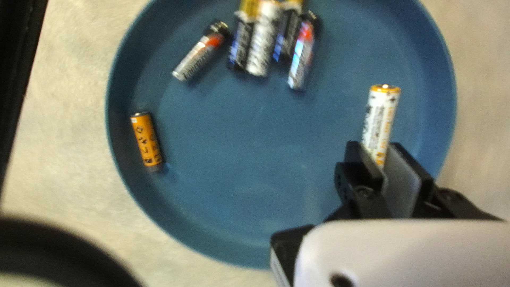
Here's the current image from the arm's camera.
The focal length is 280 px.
> In the real world, how wide is the silver-and-orange battery seen at 198,56?
1.4 cm
> Which of the blue dish and the silver-and-orange battery seen at 198,56 is the camera farther from?
Options: the silver-and-orange battery | the blue dish
the blue dish
> Distance from the white battery seen at 380,119 to the orange battery seen at 146,141?
Options: 16.7 cm | 29.1 cm | 50.6 cm | 9.6 cm
16.7 cm
> Depth to the white battery seen at 380,119, please.
Options: 36.5 cm | 22.2 cm | 13.5 cm
13.5 cm
> Could you tell me how long the silver-and-orange battery seen at 198,56 is in the real world?
Options: 5.0 cm | 9.1 cm
5.0 cm
